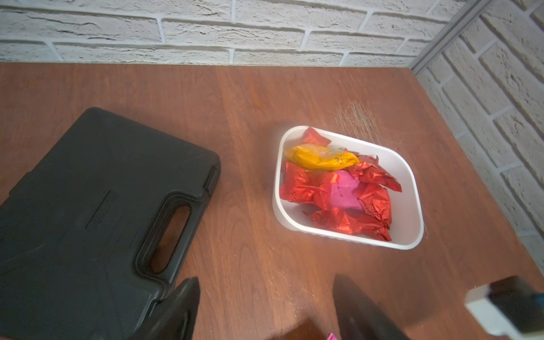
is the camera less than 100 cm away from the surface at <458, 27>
yes
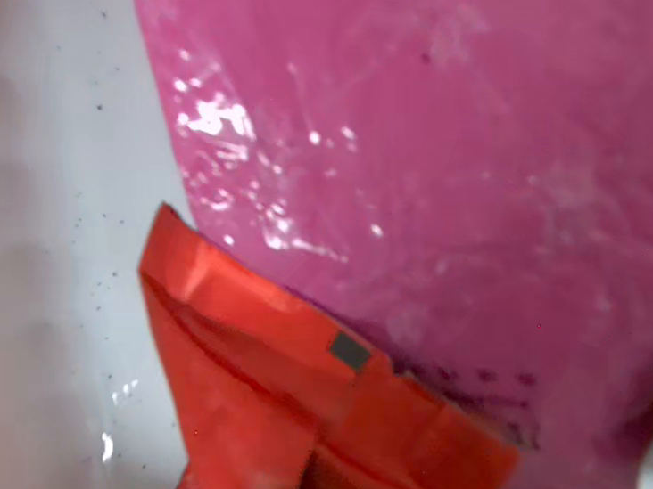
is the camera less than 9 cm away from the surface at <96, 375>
no
